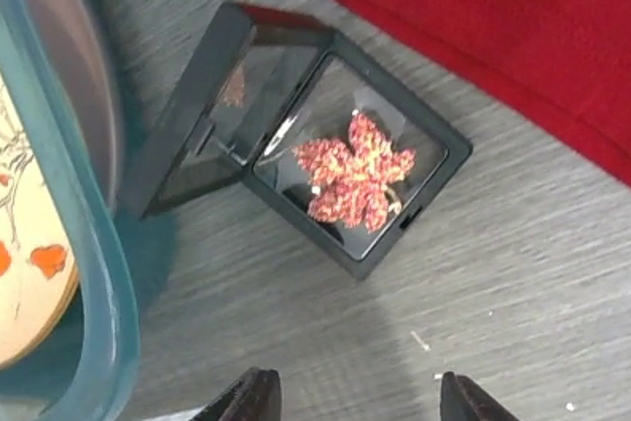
Q: If the teal tray located at (105, 279) moves right, does it get farther from the gripper? Reply YES or NO.
A: NO
Q: In camera terms, the target is the open black box located at (206, 134): what left/right, up/down and forward/back move should the teal tray located at (105, 279) make to get there? [mm]
A: right 34 millimetres, up 43 millimetres and back 9 millimetres
